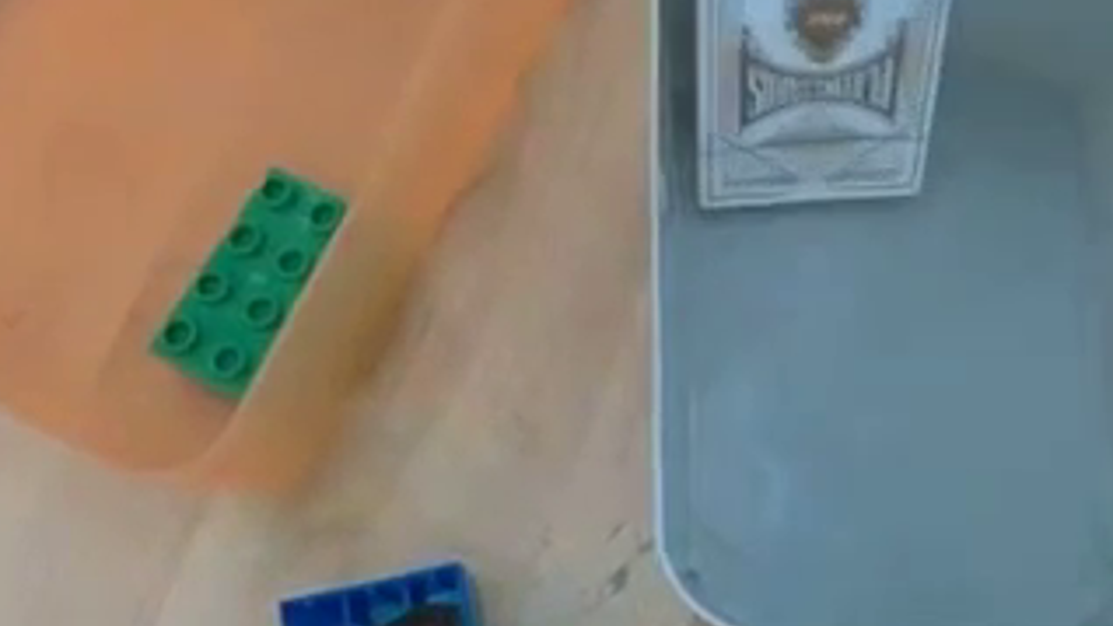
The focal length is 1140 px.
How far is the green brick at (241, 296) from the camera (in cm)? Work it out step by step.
True span ≈ 6.5 cm
Edge pixels: (190, 380), (311, 183)
Span in pixels = √((311 − 190)² + (380 − 183)²) = 231 px
Distance = focal length × true span / span in pixels = 1140 × 6.5 / 231 = 32.1 cm
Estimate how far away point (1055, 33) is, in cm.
33.1
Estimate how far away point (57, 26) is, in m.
0.357
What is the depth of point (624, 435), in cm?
32.6
